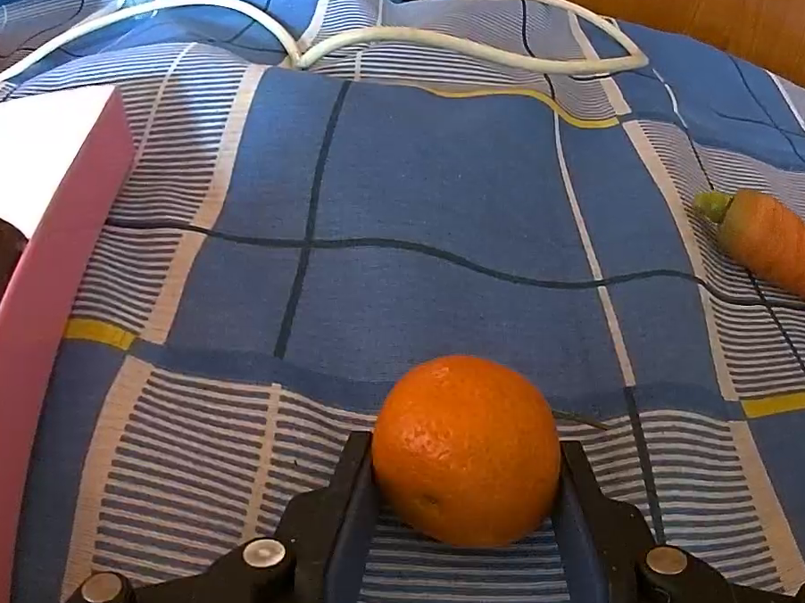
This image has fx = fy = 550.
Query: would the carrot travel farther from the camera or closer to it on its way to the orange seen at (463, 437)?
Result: closer
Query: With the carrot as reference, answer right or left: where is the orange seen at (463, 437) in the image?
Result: left
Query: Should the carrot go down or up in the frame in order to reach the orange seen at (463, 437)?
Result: down
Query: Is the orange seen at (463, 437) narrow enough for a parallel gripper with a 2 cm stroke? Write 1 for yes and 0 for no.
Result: 0
